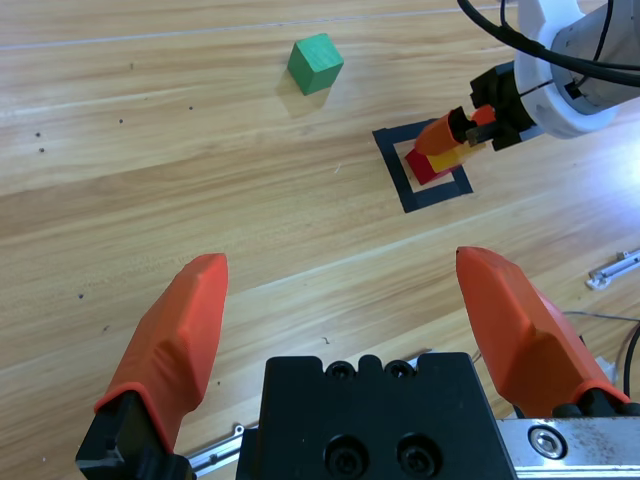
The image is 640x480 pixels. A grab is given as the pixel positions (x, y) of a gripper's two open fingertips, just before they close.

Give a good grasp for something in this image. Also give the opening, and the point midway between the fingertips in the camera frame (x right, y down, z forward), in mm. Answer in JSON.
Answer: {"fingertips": [[278, 71], [345, 73]], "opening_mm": 79, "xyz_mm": [-7, -190, 437]}

